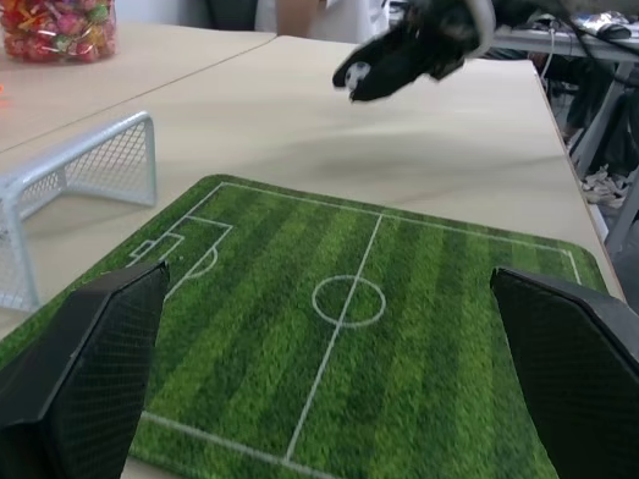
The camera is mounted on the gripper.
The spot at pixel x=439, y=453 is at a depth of 0.149 metres.
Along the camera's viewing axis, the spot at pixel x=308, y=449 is 0.147 metres out.
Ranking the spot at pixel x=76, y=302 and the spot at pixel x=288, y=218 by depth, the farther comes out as the spot at pixel x=288, y=218.
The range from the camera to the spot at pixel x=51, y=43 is 0.554 metres.
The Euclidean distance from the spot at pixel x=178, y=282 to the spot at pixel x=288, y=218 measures 0.082 metres.
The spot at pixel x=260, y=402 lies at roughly 0.161 metres from the camera.
